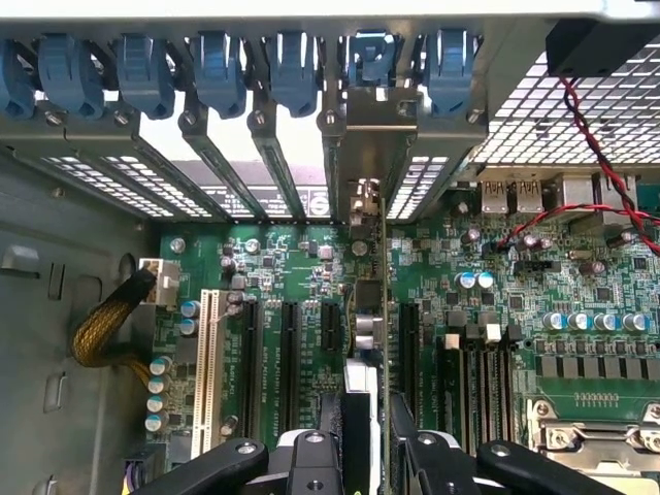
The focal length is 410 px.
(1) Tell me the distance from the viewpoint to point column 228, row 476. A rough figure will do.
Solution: about 9 cm
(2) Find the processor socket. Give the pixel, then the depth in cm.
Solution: column 596, row 441, 20 cm
